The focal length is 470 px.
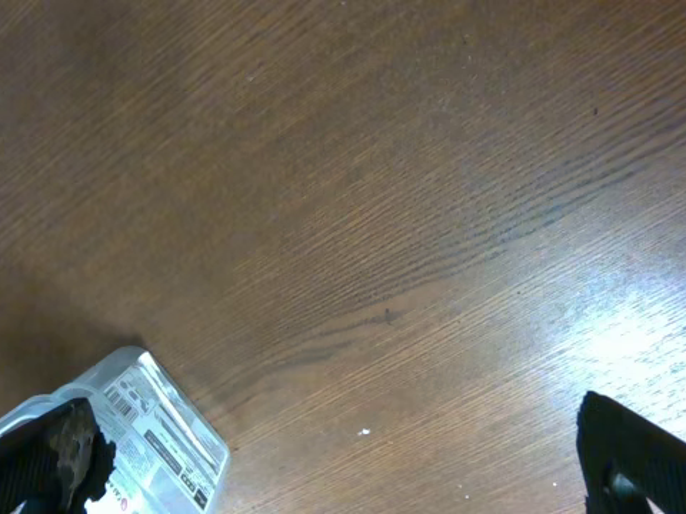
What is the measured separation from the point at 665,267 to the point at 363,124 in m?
0.20

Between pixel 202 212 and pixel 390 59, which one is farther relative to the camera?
pixel 202 212

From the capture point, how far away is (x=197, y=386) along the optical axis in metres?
0.31

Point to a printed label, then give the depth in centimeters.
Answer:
(160,430), 26.5 centimeters

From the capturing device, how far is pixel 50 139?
0.920ft

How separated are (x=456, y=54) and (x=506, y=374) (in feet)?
0.65

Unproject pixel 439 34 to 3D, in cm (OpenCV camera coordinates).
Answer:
(5.4, -12.4, 26.0)

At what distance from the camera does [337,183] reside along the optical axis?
280mm

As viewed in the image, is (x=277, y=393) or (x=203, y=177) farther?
(x=277, y=393)

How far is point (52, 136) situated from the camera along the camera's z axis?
0.28 m

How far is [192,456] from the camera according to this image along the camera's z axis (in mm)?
277

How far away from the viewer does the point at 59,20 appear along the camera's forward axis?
265 mm

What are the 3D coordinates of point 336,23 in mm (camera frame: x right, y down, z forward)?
(-4, -132, 261)

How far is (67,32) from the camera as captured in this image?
26.6cm

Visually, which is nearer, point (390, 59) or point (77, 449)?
point (77, 449)

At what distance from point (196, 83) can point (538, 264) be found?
0.762 ft

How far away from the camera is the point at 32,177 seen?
286 millimetres

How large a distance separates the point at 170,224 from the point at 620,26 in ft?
0.93
